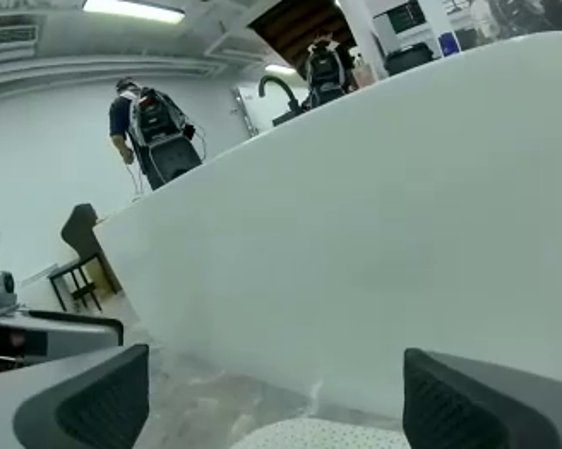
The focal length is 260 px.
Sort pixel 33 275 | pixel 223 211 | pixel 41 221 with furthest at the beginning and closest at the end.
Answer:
1. pixel 41 221
2. pixel 33 275
3. pixel 223 211

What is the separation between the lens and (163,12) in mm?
2175

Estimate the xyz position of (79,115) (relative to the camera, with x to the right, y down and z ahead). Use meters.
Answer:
(-2.443, -1.346, 2.552)

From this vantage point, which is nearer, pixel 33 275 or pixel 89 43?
pixel 33 275

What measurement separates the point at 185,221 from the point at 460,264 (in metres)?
0.487

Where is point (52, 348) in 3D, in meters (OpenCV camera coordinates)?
(-0.175, 0.095, 0.147)

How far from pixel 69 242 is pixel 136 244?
1.314 m

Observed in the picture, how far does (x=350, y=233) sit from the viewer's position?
1.091ft

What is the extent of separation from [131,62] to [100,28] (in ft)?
2.002

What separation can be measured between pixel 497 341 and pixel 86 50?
14.144 ft

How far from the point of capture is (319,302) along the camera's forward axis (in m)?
0.411

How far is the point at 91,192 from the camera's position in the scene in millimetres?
2583

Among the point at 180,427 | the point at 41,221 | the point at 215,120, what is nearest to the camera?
the point at 180,427

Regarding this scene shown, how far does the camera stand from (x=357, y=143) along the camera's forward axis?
11.10 inches

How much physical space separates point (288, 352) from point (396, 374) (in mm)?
226

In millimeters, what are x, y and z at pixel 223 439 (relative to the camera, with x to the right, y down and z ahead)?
(-129, 495, 485)

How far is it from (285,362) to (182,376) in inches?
17.33

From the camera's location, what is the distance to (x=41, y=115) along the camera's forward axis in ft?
7.169

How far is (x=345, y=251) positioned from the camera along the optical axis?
0.347 metres

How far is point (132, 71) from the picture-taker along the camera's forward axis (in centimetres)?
306.4

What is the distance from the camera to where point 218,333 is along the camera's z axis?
660 millimetres

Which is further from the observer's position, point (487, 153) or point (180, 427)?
point (180, 427)

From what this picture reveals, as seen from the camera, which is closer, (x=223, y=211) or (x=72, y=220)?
(x=223, y=211)
